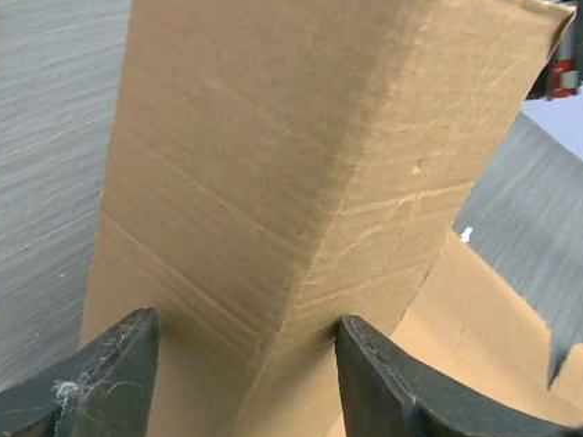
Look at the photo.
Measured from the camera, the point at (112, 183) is 0.149 m away.
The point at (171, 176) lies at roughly 0.137 m from the camera.
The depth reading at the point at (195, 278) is 0.140 m.
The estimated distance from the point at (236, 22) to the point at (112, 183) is 0.059 m.
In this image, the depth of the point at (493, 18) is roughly 0.117 m.
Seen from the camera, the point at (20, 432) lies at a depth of 0.062 m.
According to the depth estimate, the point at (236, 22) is 0.117 m from the camera.
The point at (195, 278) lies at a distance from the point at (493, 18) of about 0.090 m.
